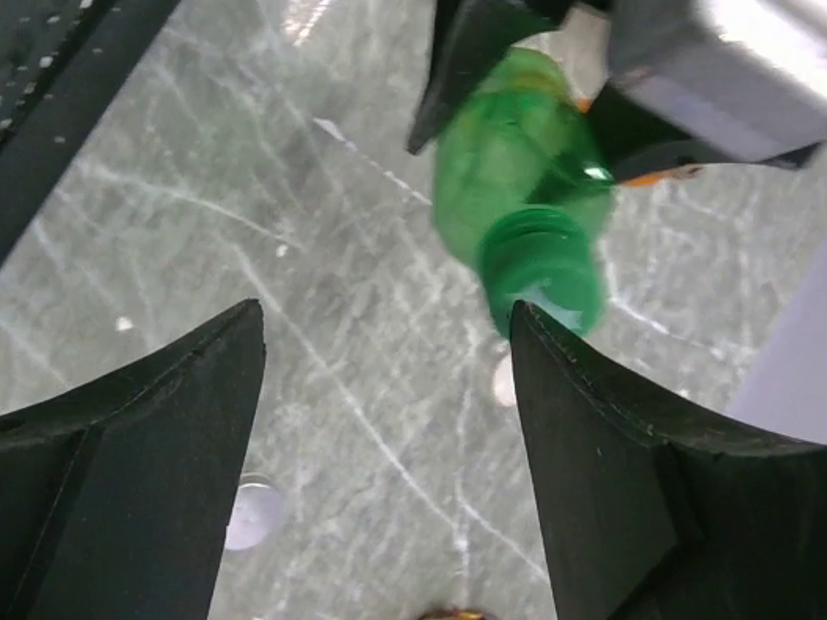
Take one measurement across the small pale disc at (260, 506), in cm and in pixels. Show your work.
Real size ≈ 5.2 cm
Opposite edges: (250, 546), (268, 478)
Size in pixels = √((268 − 250)² + (546 − 478)²) = 70 px
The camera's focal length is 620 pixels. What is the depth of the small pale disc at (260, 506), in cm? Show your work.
Depth = focal length × real size / size in pixels = 620 × 5.2 / 70 = 46.1 cm
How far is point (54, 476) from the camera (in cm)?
6.4
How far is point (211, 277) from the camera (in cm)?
39.5
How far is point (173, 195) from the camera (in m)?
0.374
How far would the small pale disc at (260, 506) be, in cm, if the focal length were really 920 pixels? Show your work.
Depth = focal length × real size / size in pixels = 920 × 5.2 / 70 = 68.3 cm
